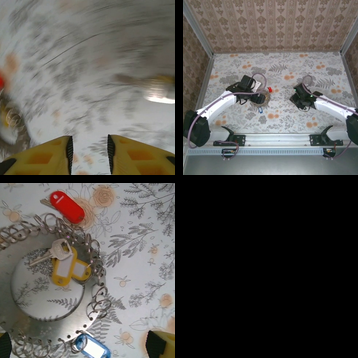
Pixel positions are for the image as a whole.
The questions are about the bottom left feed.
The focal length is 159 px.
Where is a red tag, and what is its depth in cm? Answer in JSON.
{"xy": [66, 207], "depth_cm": 19.2}
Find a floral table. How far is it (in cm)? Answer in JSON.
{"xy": [155, 232], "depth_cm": 21.4}
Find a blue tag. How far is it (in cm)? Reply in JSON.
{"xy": [94, 351], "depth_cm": 19.2}
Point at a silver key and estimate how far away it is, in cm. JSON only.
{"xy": [51, 253], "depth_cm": 18.7}
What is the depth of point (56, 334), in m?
0.186
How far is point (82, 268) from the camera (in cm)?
19.0
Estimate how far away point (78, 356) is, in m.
0.192
